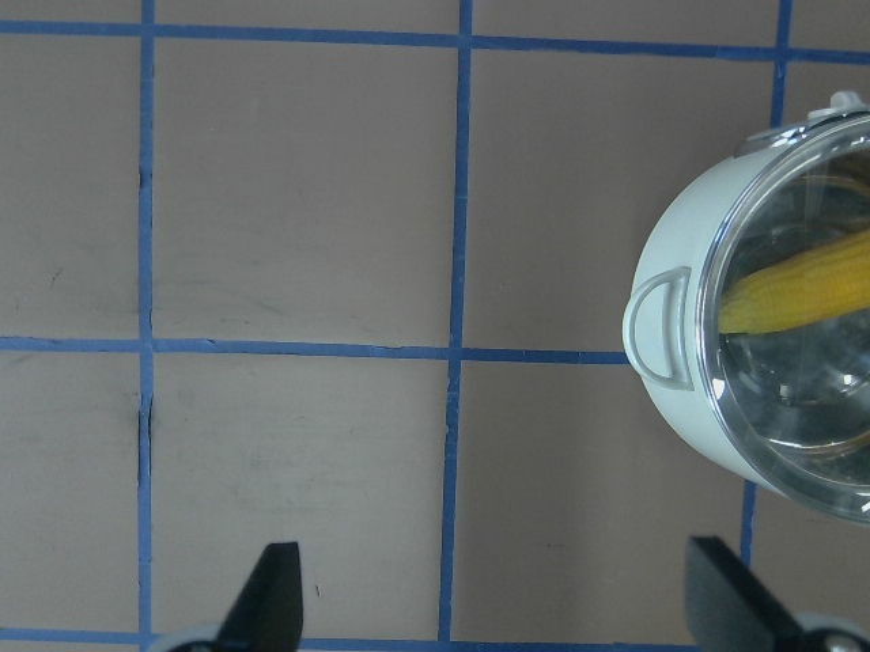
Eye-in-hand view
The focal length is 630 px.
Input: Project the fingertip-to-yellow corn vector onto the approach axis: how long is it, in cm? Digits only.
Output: 24.5
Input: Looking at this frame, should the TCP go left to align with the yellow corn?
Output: No
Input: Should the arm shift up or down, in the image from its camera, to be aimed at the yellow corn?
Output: up
